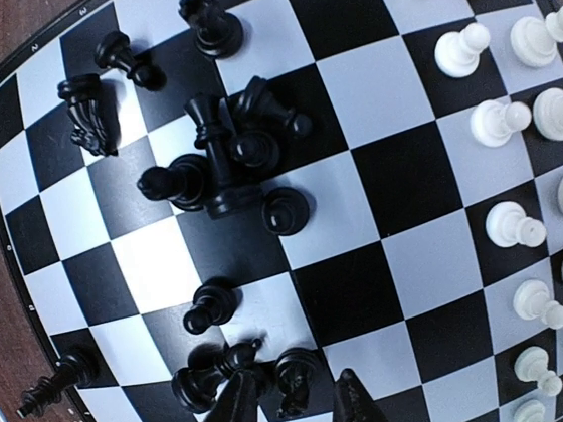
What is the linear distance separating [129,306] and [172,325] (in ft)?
0.065

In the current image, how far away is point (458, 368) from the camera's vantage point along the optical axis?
11.2 centimetres

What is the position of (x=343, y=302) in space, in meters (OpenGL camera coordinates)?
(0.021, -0.032, -0.114)

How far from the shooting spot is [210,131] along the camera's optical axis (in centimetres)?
10.1

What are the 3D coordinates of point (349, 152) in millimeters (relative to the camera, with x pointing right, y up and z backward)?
(22, 19, -108)

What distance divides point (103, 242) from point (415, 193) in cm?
11.8

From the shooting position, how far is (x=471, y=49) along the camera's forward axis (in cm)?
8.3

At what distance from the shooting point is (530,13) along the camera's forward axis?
0.092 metres

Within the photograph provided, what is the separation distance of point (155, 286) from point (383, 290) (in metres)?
0.084

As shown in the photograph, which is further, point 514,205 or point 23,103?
point 23,103

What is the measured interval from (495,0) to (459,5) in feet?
0.055

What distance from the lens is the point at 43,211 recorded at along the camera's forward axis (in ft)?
0.415

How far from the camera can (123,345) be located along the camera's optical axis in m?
0.129

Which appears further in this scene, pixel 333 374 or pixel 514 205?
pixel 333 374

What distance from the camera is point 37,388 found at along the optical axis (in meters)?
0.102

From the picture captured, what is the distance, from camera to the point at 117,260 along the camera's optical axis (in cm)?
12.4

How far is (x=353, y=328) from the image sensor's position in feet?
0.378

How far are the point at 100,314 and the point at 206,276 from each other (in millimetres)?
56

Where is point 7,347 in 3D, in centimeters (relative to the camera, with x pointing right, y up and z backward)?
(-18.3, -9.2, -16.5)

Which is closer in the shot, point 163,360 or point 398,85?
point 398,85

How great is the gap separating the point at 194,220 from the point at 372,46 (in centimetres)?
8.6
